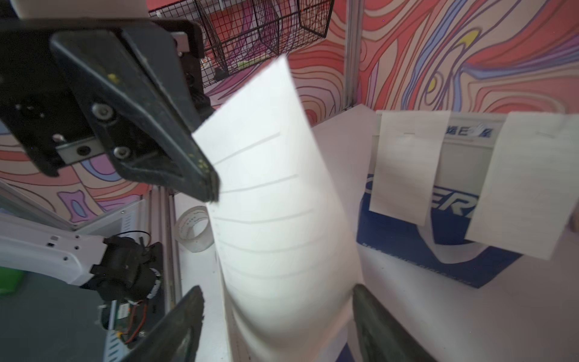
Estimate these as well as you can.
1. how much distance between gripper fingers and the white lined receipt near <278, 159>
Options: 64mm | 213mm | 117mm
64mm
